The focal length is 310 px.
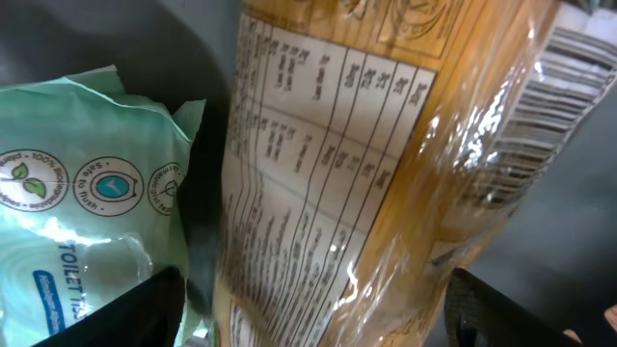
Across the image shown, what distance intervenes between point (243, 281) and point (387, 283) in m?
0.04

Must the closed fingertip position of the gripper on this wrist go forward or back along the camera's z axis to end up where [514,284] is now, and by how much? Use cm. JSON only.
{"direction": "forward", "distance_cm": 2.4}

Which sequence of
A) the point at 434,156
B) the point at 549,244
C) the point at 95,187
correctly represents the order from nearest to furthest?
the point at 434,156 → the point at 95,187 → the point at 549,244

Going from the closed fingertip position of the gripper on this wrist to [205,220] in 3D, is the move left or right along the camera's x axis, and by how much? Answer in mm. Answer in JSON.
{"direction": "left", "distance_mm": 38}

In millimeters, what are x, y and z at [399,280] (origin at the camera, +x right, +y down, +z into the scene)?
(21, 25, 72)

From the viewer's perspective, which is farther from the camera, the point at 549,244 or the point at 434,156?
the point at 549,244

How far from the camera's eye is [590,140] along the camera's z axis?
9.0 cm

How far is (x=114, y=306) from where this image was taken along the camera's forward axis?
0.226 ft

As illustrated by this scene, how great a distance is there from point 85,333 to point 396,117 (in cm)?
7.2

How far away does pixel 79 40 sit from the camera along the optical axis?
93 mm

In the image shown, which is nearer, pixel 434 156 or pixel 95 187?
pixel 434 156

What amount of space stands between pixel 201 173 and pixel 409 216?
74mm

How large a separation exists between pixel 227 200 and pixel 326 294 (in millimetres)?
36

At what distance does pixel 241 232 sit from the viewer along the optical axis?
0.08 m

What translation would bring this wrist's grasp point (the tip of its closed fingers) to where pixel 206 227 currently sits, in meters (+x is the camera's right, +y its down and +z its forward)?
(-0.039, -0.013, 0.026)

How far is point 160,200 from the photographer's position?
0.09 metres

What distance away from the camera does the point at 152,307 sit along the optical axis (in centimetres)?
7.7

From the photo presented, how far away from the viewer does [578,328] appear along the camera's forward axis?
0.10 metres

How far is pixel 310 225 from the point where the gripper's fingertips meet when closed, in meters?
0.03

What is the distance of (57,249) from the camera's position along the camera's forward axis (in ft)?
0.28

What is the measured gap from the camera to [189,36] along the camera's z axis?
0.09 m

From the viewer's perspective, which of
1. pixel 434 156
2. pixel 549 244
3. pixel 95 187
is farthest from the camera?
pixel 549 244

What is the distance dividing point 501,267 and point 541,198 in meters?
0.03

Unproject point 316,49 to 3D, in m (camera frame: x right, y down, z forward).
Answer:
(0.001, -0.024, 0.060)

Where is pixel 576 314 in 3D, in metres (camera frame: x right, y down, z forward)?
(0.091, 0.048, 0.106)

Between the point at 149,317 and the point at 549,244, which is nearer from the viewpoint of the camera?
the point at 149,317

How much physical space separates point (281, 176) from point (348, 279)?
28 mm
